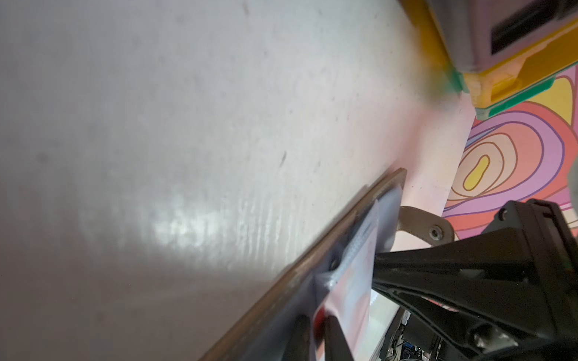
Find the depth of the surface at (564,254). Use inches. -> 4.3
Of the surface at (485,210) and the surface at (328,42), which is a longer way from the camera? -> surface at (485,210)
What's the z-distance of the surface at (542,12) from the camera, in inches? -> 2.7
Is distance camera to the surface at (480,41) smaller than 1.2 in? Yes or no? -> No.
